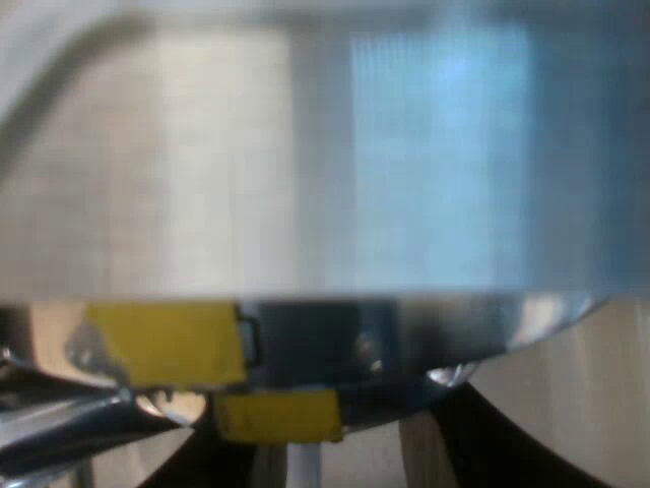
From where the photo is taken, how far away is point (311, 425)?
0.088 metres

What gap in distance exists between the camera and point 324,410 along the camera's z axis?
8.7 cm
